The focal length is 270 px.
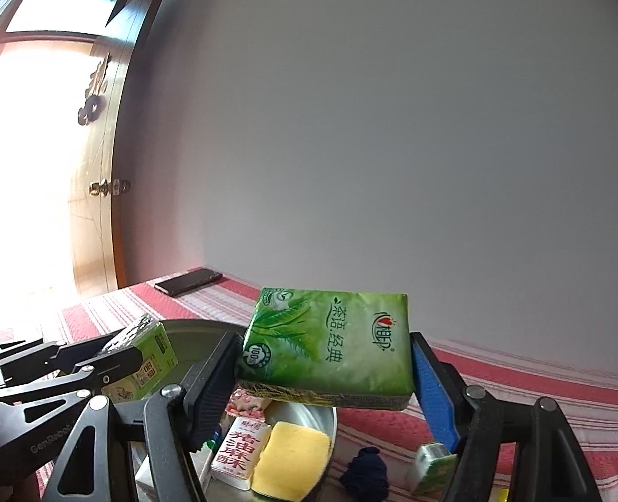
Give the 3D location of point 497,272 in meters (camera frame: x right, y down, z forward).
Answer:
(0.288, 0.030, 0.347)

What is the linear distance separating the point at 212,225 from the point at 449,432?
66.2 cm

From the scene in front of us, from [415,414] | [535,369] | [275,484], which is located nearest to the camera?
[275,484]

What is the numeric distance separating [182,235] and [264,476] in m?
0.701

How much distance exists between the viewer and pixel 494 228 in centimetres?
34.1

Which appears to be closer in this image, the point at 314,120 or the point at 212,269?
the point at 314,120

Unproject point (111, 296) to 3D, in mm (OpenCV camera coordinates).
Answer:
(-403, 86, 446)

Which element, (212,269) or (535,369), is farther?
(212,269)

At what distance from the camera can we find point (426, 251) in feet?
1.329

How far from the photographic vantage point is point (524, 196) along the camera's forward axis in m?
0.307

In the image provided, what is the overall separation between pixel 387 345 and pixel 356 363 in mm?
14

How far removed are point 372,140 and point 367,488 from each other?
0.456 metres

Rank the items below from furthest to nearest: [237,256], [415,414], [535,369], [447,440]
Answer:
1. [237,256]
2. [535,369]
3. [415,414]
4. [447,440]

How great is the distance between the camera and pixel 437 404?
6.9 centimetres

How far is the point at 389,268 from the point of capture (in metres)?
0.442

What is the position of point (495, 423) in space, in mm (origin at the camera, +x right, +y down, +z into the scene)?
(49, 46, 50)

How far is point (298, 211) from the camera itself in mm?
515

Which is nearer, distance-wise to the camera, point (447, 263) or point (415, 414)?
point (415, 414)

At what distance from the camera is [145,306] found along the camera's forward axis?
437 millimetres

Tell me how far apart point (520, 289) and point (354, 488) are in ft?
1.202

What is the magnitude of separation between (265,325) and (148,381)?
118mm

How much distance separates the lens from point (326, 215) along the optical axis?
48.7 centimetres

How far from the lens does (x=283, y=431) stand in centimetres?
18.4
